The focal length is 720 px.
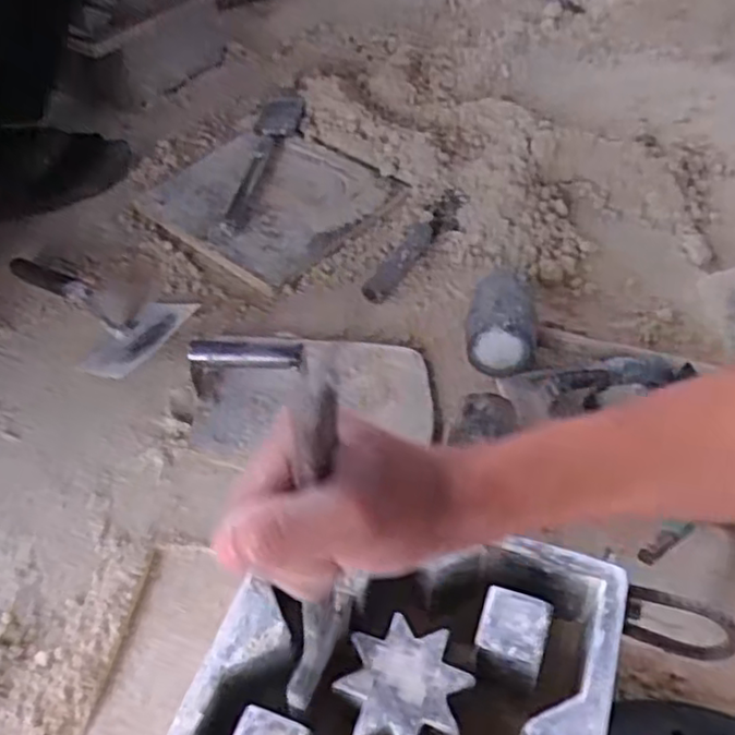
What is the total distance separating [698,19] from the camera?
1153mm

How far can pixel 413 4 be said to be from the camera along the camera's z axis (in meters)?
1.238

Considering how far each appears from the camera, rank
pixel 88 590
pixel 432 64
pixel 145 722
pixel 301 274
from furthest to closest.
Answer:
pixel 432 64 → pixel 301 274 → pixel 88 590 → pixel 145 722

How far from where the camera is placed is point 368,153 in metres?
0.947

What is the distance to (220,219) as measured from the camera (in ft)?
2.810

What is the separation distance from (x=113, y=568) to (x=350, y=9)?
102.9 centimetres

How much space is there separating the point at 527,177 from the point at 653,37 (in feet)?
1.624

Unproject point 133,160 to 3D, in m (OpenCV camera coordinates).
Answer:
(-0.307, -0.272, 0.945)

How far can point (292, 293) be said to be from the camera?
0.798 m

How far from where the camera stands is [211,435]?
0.677m

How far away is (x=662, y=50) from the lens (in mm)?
1164

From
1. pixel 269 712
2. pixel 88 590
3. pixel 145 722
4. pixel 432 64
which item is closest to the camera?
pixel 269 712

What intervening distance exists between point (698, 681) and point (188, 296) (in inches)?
23.78

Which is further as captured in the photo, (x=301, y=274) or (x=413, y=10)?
(x=413, y=10)

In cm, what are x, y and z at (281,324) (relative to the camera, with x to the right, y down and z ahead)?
(-9.2, -4.6, 77.2)

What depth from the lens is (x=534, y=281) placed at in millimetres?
825

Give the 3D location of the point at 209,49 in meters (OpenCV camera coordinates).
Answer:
(-0.240, -0.484, 1.096)

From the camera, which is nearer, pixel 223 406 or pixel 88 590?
pixel 88 590

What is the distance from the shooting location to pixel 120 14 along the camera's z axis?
3.054 ft

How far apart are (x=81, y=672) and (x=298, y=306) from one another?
0.409 m

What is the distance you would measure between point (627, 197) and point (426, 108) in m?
0.309

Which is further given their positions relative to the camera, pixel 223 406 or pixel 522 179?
pixel 522 179

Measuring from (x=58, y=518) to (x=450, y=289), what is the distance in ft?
1.526
